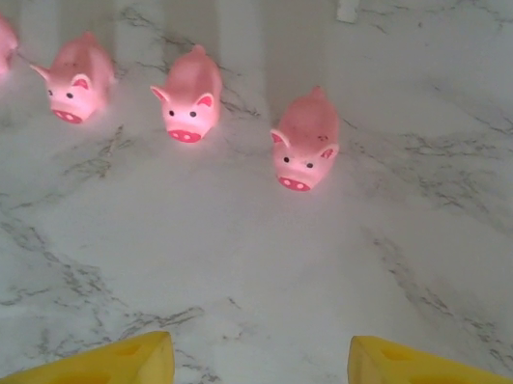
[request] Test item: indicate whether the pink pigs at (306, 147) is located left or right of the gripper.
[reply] Confirmed: right.
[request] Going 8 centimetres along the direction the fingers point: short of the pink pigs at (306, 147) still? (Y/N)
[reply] Y
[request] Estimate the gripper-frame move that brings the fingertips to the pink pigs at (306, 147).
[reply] It's 2.0 centimetres right, 2.4 centimetres up and 10.3 centimetres forward in the gripper's frame.
